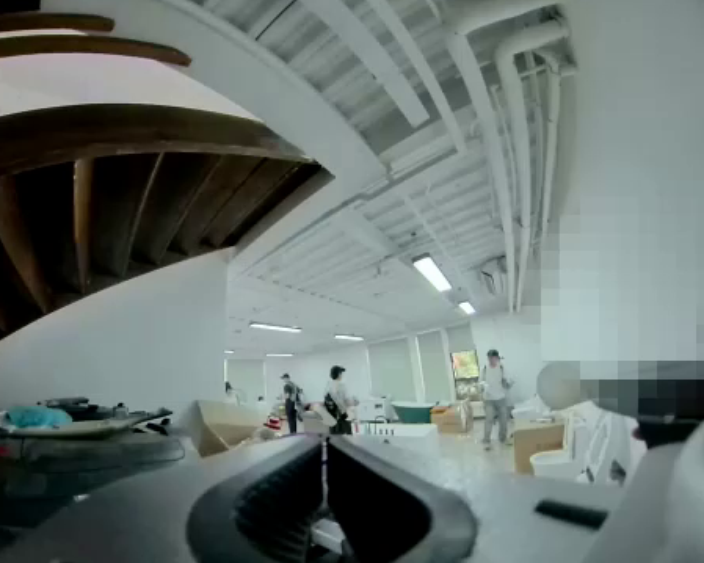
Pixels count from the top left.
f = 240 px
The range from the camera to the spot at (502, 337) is 4.75 meters.
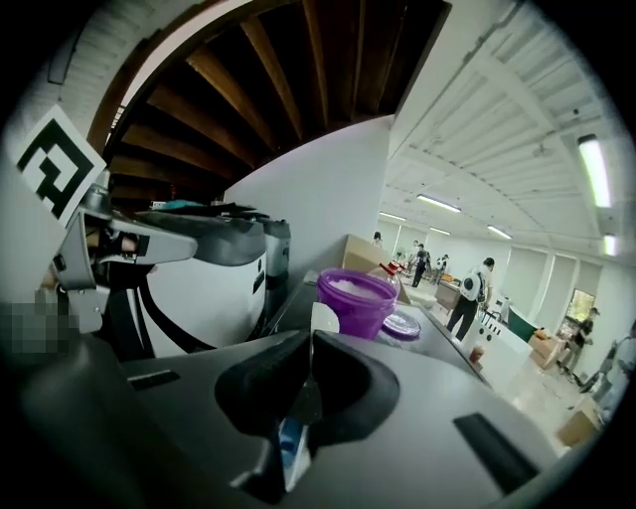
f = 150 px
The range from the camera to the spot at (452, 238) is 4.14 meters.
